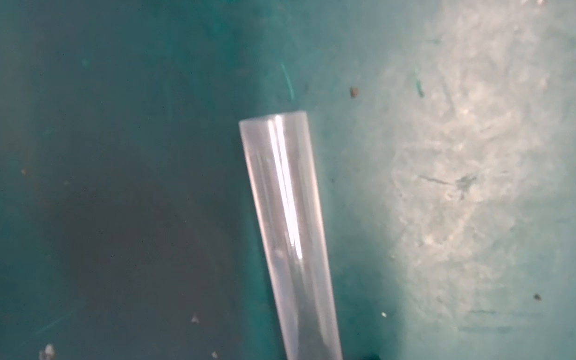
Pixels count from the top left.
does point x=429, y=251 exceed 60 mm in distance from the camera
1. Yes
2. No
1
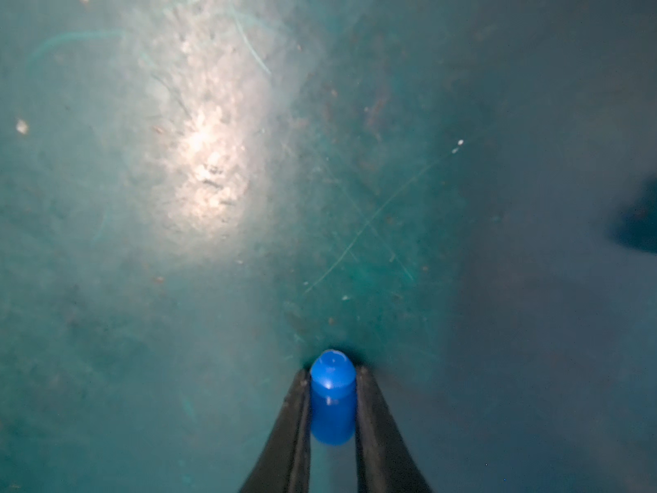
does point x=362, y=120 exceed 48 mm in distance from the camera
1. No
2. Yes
2
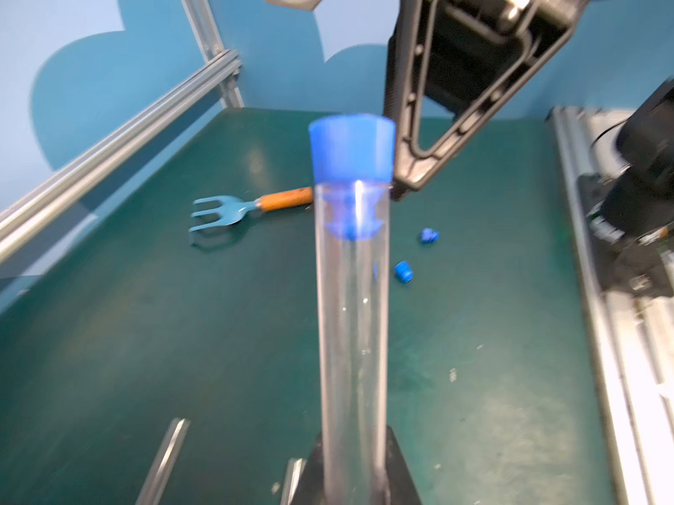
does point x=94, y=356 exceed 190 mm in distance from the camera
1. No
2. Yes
2
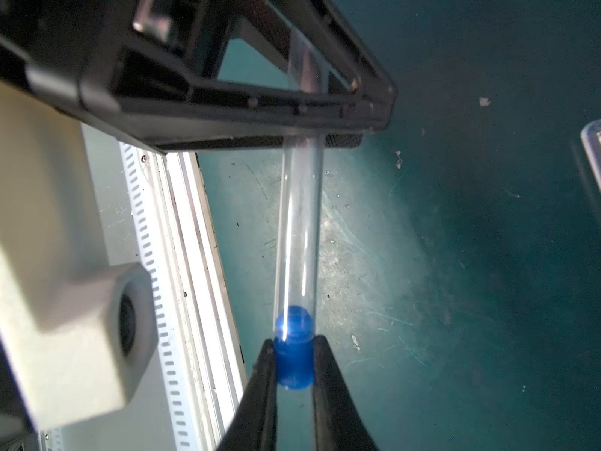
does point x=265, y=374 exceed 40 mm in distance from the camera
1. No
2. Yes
2
